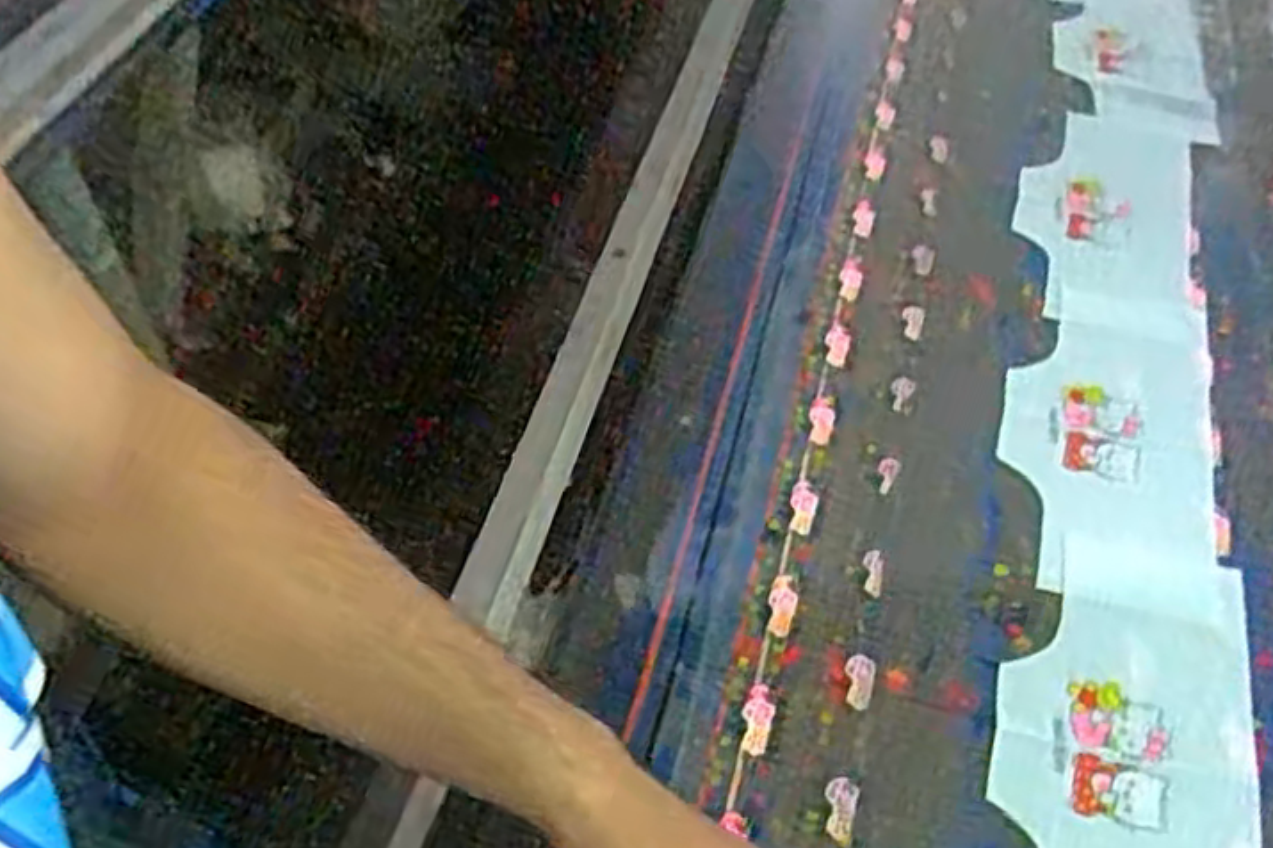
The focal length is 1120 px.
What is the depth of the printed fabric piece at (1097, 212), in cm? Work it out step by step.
Opposite edges: (1107, 123), (1109, 327)
Real span: about 16.2 cm
Span in pixels = sqrt((1109 - 1107)^2 + (327 - 123)^2) = 204 px
Distance from the camera = focal length * real span / span in pixels = 1120 * 16.2 / 204 = 88.9 cm
